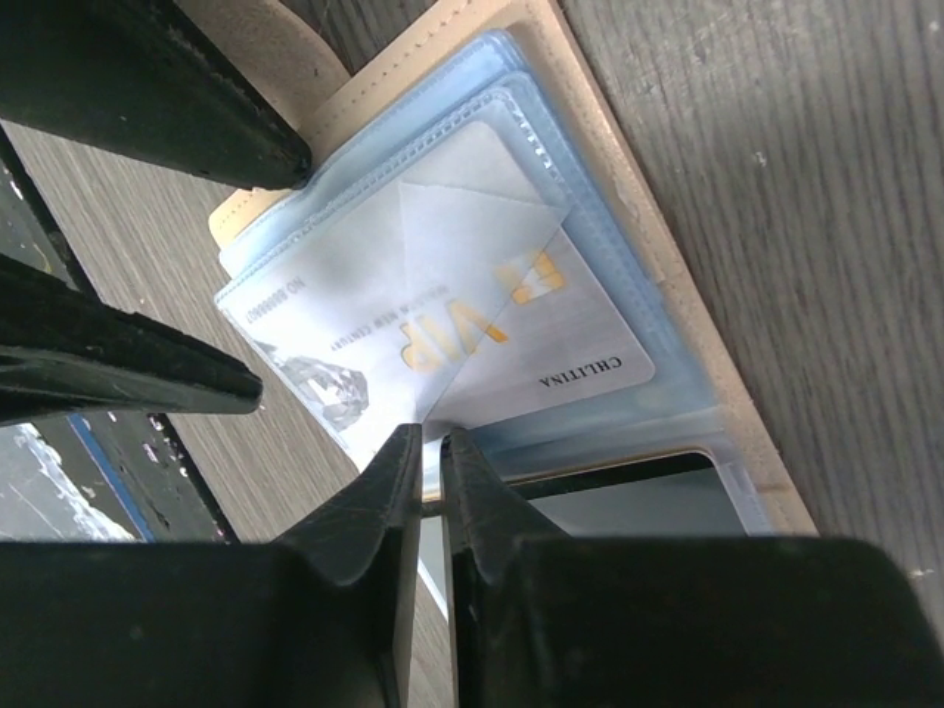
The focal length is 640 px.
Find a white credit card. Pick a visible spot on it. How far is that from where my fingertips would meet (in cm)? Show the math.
Where the fingertips would meet: pixel (427, 439), depth ≈ 14.9 cm
White credit card: pixel (432, 317), depth ≈ 13.0 cm
Forward = object depth − fingertip depth = 13.0 − 14.9 = -1.9 cm
Right of the fingertips ≈ 0.1 cm
Down from the fingertips ≈ -2.7 cm
Distance = √(forward² + right² + down²) = √((-1.9)² + 0.1² + (-2.7)²) = 3.3 cm
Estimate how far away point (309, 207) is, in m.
0.133
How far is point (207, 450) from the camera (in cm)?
22.5
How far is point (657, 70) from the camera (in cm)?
9.4
